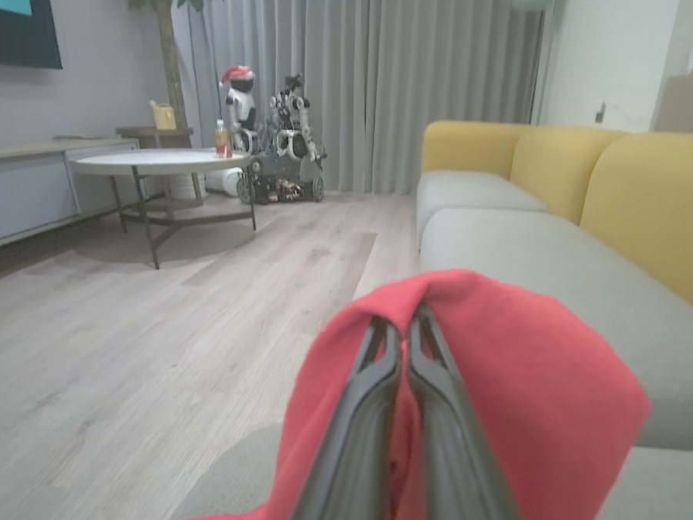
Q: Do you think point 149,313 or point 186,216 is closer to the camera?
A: point 149,313
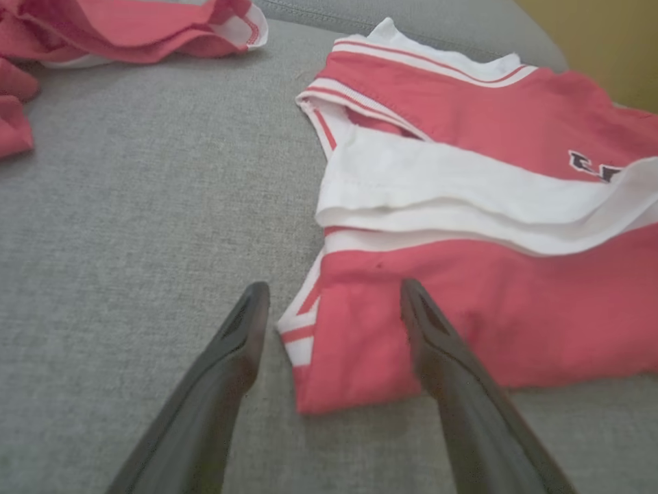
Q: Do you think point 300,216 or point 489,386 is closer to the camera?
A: point 489,386
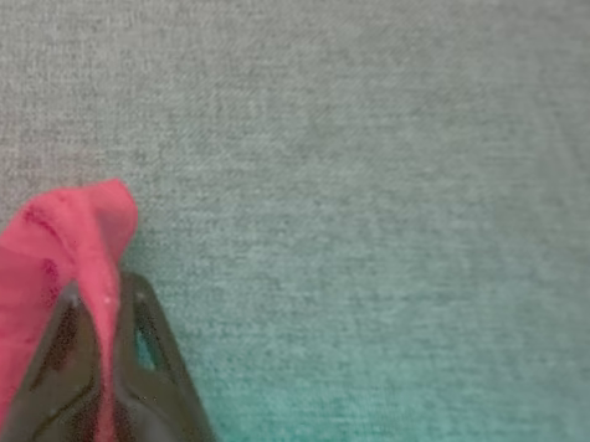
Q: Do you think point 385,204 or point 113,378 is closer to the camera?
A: point 113,378
